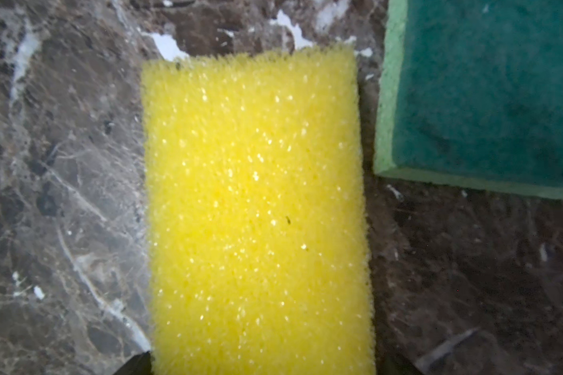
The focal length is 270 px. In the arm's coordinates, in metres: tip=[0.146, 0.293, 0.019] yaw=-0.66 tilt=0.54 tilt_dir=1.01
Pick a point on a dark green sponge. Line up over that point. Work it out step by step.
Dark green sponge: at (513, 107)
Where the gripper would land: (261, 370)
Gap right in the image ≈ 0.078 m
Gap up in the image ≈ 0.081 m
Image right, in the arm's axes = (cos(yaw), sin(yaw)) = (cos(-0.66), sin(-0.66)) = (0.790, -0.613)
Image up, in the arm's axes = (-sin(yaw), cos(yaw)) = (0.613, 0.790)
Move = gap right × image right + gap up × image up = 0.078 × (0.790, -0.613) + 0.081 × (0.613, 0.790) = (0.111, 0.016) m
Goal = tip + move = (0.146, 0.293) + (0.111, 0.016) = (0.257, 0.309) m
Length of the move = √(0.111² + 0.016²) = 0.112 m
Lined up to begin with (within 0.02 m)? 0.112 ≥ 0.02, so no
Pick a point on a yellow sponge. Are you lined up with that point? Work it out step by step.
Yellow sponge: at (262, 303)
Where the gripper would land: (261, 370)
Gap right in the image ≈ 0.001 m
Gap up in the image ≈ 0.025 m
Image right, in the arm's axes = (cos(yaw), sin(yaw)) = (cos(-0.66), sin(-0.66)) = (0.790, -0.613)
Image up, in the arm's axes = (-sin(yaw), cos(yaw)) = (0.613, 0.790)
Move = gap right × image right + gap up × image up = 0.001 × (0.790, -0.613) + 0.025 × (0.613, 0.790) = (0.016, 0.019) m
Goal = tip + move = (0.146, 0.293) + (0.016, 0.019) = (0.162, 0.312) m
Length of the move = √(0.016² + 0.019²) = 0.025 m
Lined up (within 0.02 m)? 0.025 ≥ 0.02, so no
